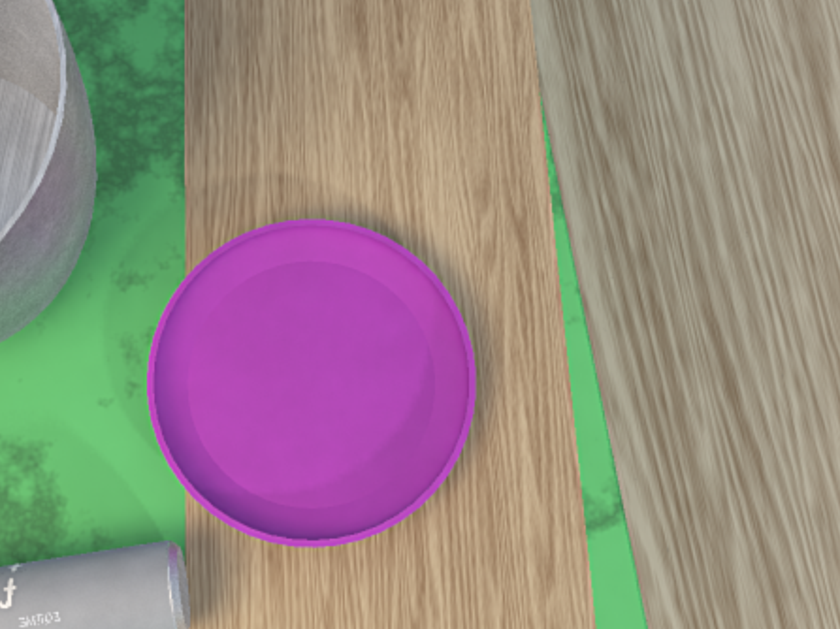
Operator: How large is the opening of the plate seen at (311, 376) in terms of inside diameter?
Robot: 18.8 cm.
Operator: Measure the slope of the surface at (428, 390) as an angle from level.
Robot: 3 deg.
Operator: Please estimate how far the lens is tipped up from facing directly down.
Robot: 14 deg.
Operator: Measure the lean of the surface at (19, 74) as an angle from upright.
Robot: 17 deg.
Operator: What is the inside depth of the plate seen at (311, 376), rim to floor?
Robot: 1.7 cm.
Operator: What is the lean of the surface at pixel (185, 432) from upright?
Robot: 66 deg.
